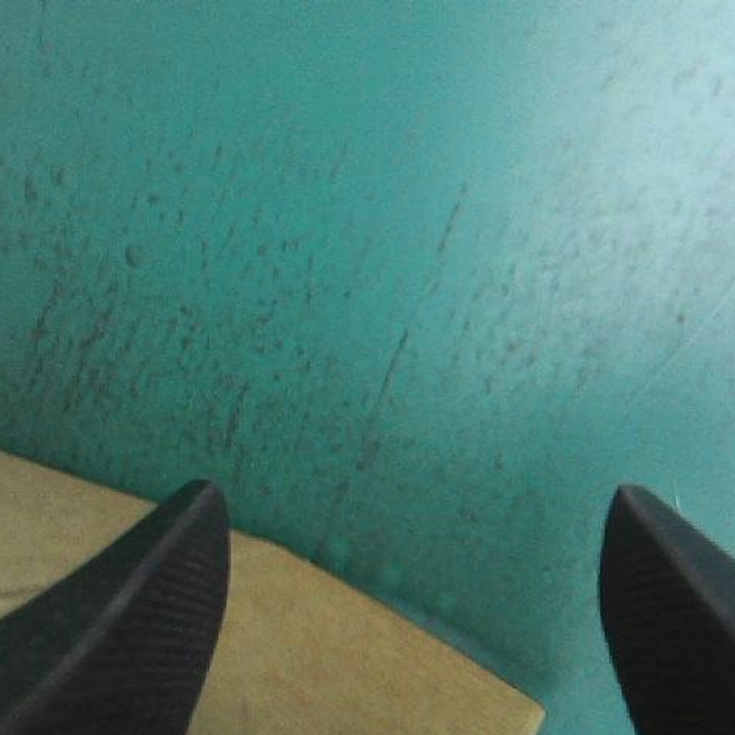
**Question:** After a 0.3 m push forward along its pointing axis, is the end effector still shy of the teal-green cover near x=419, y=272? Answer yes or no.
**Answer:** No

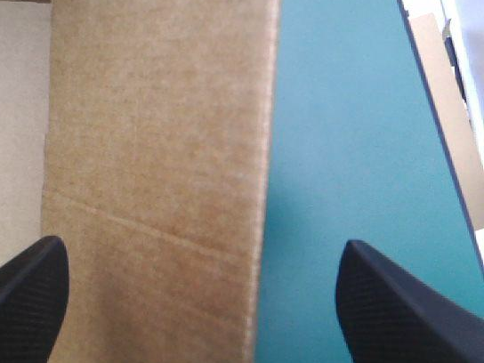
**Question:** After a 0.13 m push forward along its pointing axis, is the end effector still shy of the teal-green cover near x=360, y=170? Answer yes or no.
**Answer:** No

